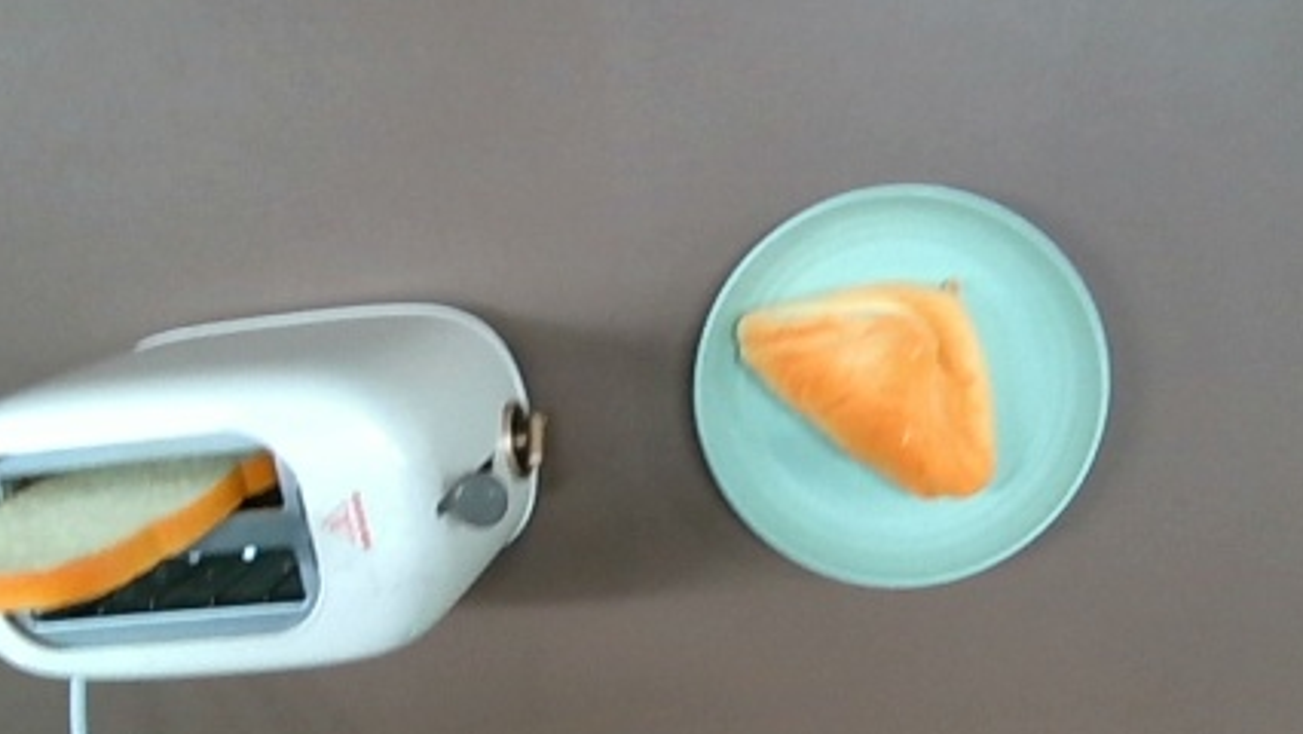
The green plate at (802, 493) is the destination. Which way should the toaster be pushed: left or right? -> right
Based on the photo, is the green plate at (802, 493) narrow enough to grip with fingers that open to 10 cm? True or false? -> False.
